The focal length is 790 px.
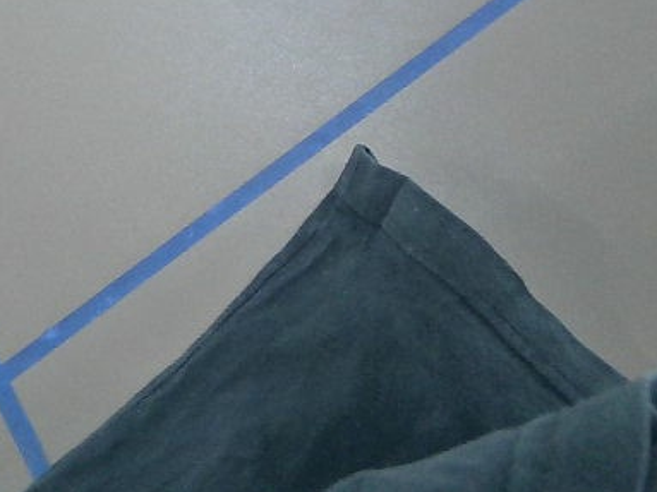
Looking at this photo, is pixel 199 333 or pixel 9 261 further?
pixel 9 261

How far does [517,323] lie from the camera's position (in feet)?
1.036

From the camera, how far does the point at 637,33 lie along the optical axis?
1.176 ft

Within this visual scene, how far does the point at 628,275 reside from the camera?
0.317 meters

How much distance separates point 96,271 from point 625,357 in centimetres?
22.3

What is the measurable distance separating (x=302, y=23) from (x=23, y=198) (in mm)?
164

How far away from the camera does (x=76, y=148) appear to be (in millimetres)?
387

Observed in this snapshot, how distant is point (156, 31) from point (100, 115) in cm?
5.5

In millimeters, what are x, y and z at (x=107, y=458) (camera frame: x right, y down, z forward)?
(-88, 85, 309)

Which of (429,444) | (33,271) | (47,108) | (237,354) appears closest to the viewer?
(429,444)

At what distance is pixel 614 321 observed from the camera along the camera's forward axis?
31.1 centimetres

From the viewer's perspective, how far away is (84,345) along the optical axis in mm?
344

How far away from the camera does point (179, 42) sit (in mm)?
402

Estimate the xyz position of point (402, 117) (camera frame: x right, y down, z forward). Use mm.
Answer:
(33, -58, 362)

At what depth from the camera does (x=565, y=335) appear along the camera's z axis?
0.311 meters

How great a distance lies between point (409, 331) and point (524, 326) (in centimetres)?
4.3

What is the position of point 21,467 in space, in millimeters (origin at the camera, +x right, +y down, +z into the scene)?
(-130, 94, 326)

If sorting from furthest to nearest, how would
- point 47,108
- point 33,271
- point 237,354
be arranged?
1. point 47,108
2. point 33,271
3. point 237,354

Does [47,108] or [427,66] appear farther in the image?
[47,108]

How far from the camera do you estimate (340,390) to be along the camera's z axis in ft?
1.033

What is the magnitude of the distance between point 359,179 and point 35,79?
18.9 centimetres

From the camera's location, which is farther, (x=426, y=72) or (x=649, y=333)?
(x=426, y=72)

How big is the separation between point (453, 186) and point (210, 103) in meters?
0.125
